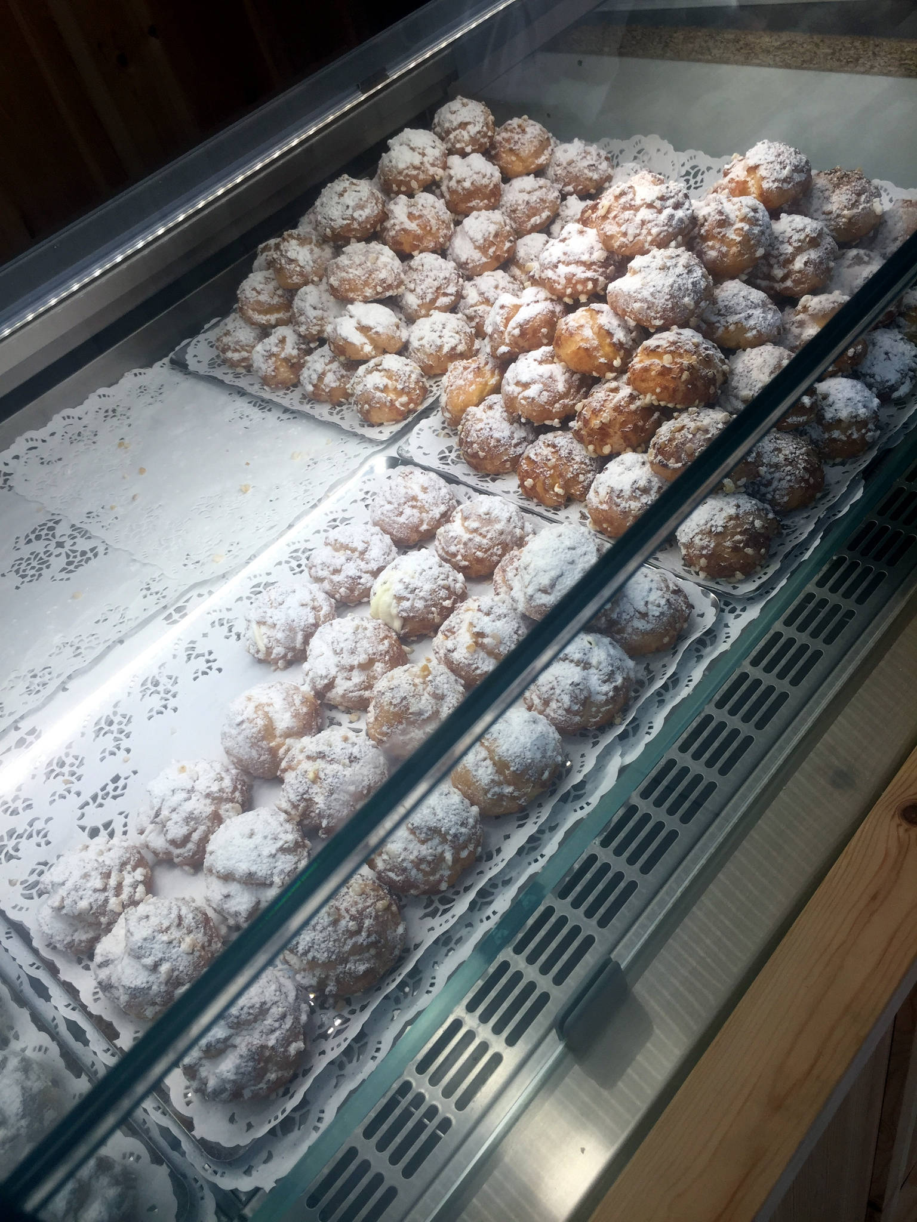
the golden brown pastry near x=583, y=684, width
A) 5.9 cm
B) 2.4 cm
C) 3.8 cm
D) 1.5 cm
A) 5.9 cm
Based on this photo, what's the distance between the rectangular tray near x=294, y=397 and the golden brown pastry near x=583, y=684?
A) 42.5 cm
B) 64.0 cm
C) 28.2 cm
A) 42.5 cm
How far is the golden brown pastry near x=583, y=684 from me, looking through this camera?
A) 40.6 cm
B) 70.5 cm
C) 13.4 cm
D) 23.3 cm
B) 70.5 cm
From where this photo was taken, how far away is the rectangular tray near x=294, y=397?
A) 101.1 cm
B) 163.4 cm
A) 101.1 cm
